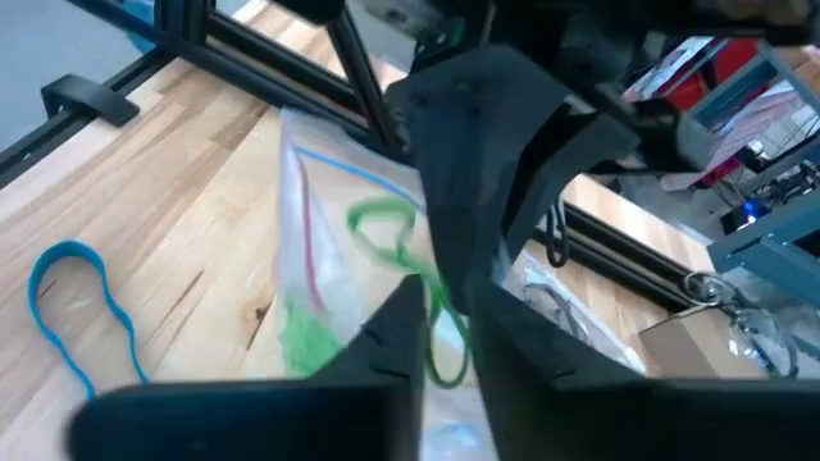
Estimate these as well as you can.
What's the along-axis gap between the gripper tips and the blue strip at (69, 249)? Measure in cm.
about 14.0cm
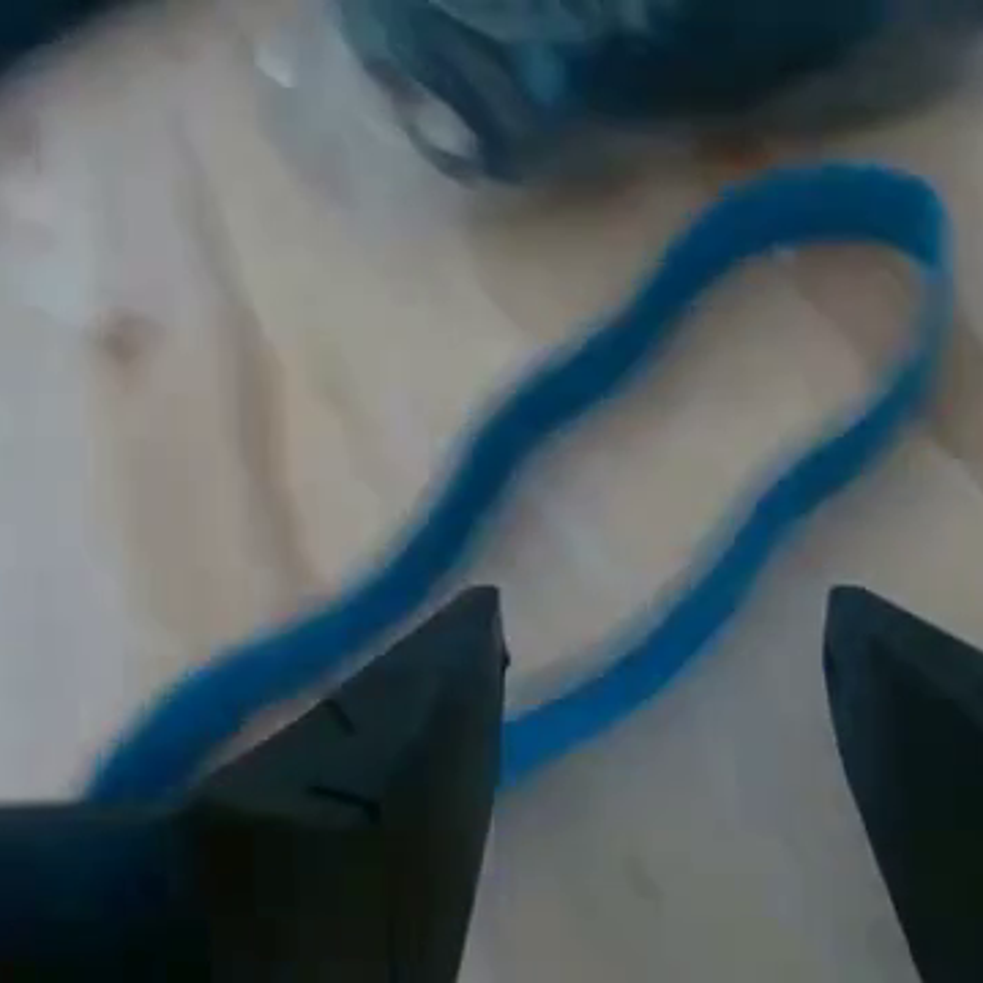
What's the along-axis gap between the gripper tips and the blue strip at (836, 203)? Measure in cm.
about 6.4cm
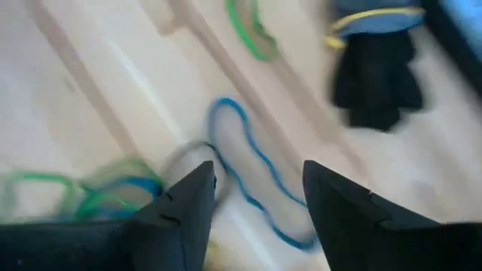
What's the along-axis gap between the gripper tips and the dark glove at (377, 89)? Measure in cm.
about 11.8cm
